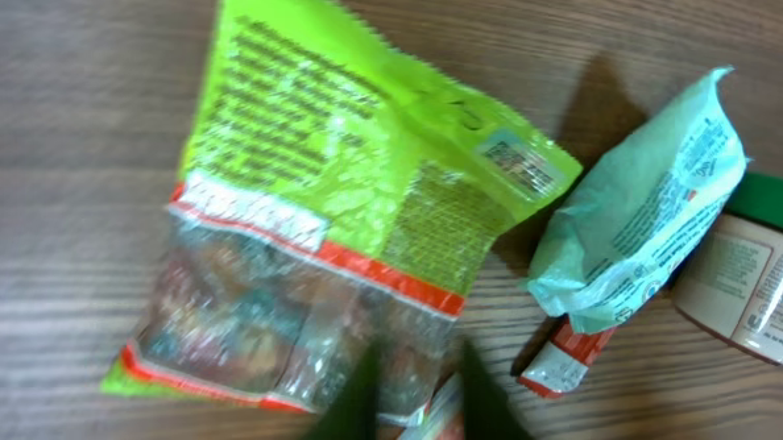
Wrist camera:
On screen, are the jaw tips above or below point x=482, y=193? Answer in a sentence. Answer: In the camera image, the jaw tips are below point x=482, y=193.
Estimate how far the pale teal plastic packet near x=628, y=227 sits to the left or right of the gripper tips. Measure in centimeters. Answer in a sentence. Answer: The left/right displacement of the pale teal plastic packet near x=628, y=227 relative to the tool tip is 9.0cm to the right.
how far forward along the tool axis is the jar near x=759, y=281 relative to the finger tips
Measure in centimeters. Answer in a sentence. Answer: Along the tool axis, the jar near x=759, y=281 sits beyond the tool tip by 9.4cm.
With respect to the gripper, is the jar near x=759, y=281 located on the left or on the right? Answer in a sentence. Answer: The side of the gripper that the jar near x=759, y=281 is on is the right.
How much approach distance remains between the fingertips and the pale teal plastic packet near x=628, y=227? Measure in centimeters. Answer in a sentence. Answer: Along where the gripper points, the separation between its tips and the pale teal plastic packet near x=628, y=227 is 9.3cm.
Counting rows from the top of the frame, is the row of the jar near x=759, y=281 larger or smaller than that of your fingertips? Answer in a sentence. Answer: The row number is smaller for the jar near x=759, y=281.
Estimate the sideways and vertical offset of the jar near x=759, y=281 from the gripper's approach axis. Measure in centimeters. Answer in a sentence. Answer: To center the jar near x=759, y=281 on the tool axis, the gripper moves 16.0cm to the right and 4.9cm down.
